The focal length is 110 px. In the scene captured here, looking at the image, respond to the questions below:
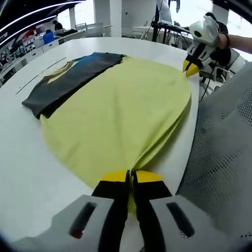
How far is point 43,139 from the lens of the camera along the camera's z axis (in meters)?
0.151

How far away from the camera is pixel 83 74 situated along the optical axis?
257 millimetres

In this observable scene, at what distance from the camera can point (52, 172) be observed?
4.79 inches

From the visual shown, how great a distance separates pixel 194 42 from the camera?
0.690 ft

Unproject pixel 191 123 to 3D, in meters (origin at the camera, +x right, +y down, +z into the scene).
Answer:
(0.114, -0.004, 0.169)

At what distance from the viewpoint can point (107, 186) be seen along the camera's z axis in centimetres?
8.1

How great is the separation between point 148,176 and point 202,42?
35.4 cm

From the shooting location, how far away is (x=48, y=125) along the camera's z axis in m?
0.162

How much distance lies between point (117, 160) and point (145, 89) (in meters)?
0.150

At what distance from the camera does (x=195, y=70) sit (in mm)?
229

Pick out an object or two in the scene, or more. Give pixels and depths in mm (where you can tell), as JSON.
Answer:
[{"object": "white table", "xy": [4, 157]}, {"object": "yellow garment", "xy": [120, 115], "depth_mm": 170}]

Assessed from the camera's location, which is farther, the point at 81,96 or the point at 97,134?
the point at 81,96

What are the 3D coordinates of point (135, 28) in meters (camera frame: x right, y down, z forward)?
(0.171, -1.941, 1.554)

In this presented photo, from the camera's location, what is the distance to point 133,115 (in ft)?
0.556

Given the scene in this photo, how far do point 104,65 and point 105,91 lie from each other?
12.9cm

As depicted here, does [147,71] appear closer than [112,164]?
No

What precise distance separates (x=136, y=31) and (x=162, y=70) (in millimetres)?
3015
